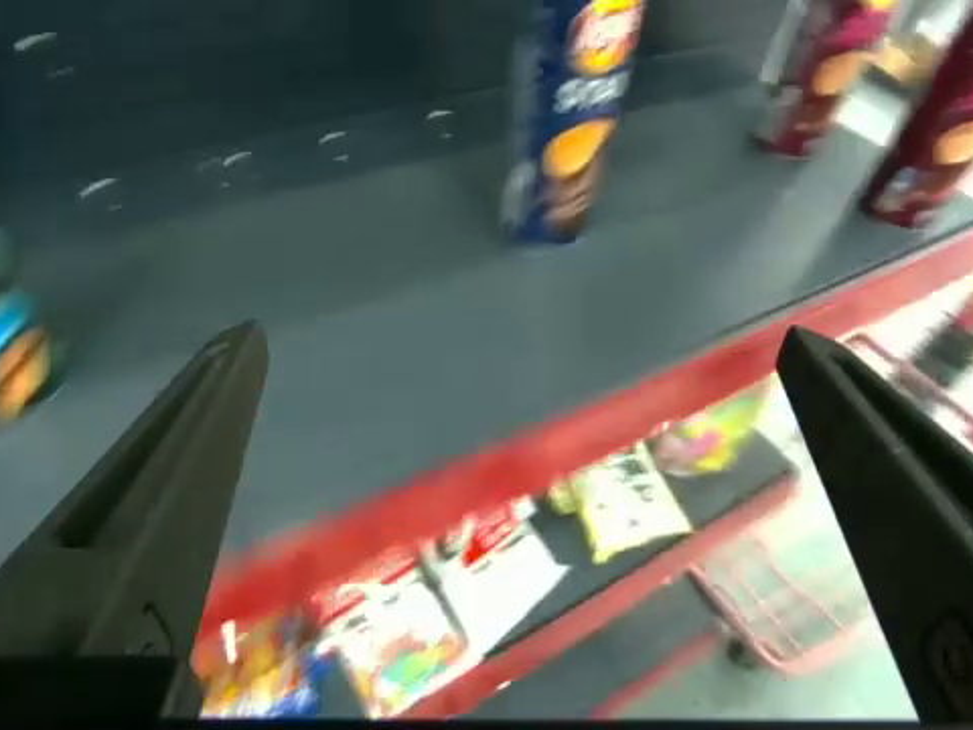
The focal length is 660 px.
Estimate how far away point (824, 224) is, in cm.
54.1
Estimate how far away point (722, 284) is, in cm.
47.5
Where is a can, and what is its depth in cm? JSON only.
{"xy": [574, 47], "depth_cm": 39.7}
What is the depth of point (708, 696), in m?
1.208
